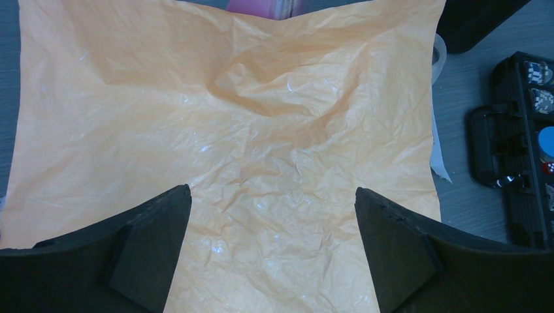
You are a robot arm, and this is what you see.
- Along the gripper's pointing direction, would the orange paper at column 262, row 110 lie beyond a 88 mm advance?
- Yes.
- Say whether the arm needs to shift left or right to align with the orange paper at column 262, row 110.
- Left.
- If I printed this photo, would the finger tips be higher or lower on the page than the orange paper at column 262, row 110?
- Lower.
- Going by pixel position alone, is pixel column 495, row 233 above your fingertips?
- No.
